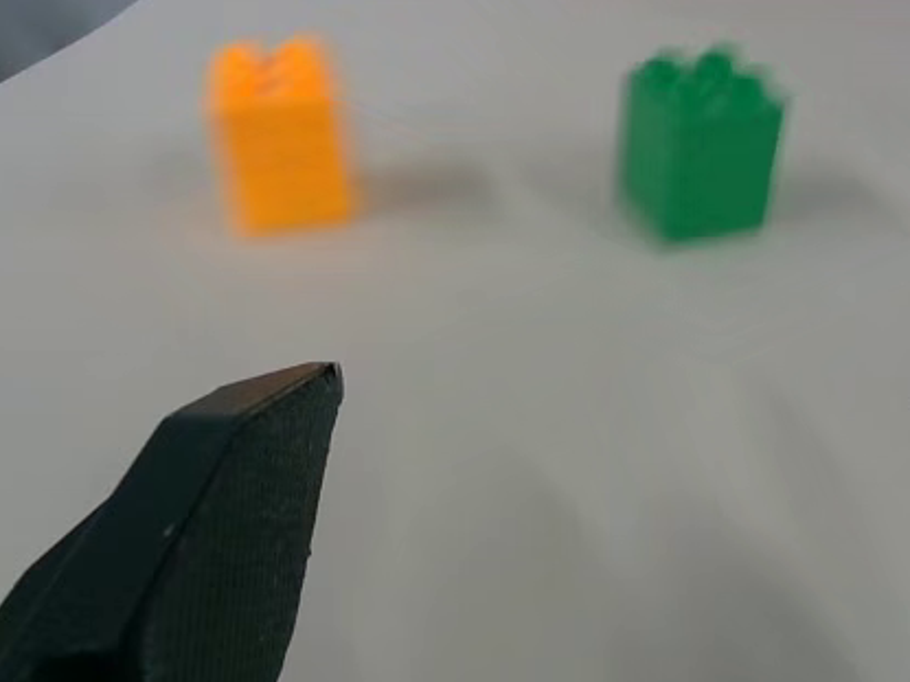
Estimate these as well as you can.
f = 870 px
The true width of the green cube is four centimetres.
